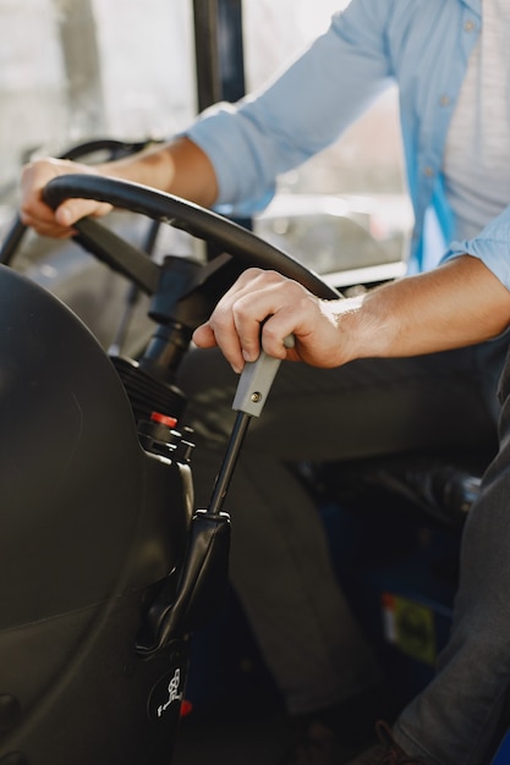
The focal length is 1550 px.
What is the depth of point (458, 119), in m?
1.89
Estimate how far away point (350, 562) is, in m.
2.21
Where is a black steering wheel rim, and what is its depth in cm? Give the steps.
Position in the image: (185, 223)
Endpoints: (60, 176), (339, 293)
Size in pixels = √((339 − 60)² + (293 − 176)²) = 303 px
Physical size ≈ 29.0 cm
Distance from the camera = focal length × physical size / size in pixels = 1550 × 29.0 / 303 = 148.3 cm
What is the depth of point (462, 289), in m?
1.50
